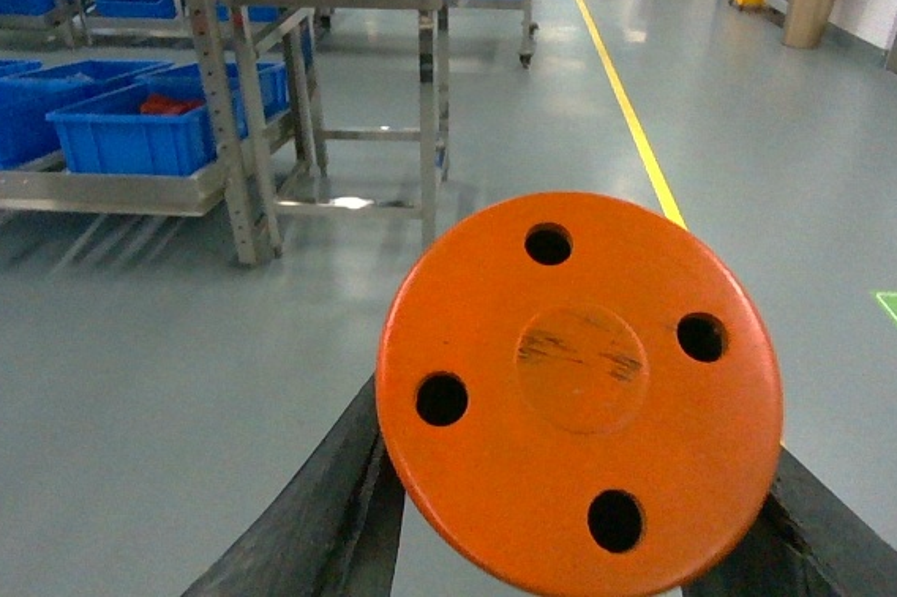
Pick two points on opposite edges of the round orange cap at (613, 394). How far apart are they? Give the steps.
True size ~ 4.4 cm
Opposite edges: (378, 394), (780, 394)
Apparent size = 780 - 378 = 402 px
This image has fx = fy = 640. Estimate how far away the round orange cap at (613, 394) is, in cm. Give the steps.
Distance = focal length * true size / apparent size = 640 * 4.4 / 402 = 7.0 cm
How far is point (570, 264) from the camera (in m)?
0.070
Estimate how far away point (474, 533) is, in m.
0.063
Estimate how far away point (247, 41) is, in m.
1.600
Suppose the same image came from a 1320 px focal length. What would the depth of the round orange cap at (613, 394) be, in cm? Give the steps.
Distance = focal length * true size / apparent size = 1320 * 4.4 / 402 = 14.4 cm
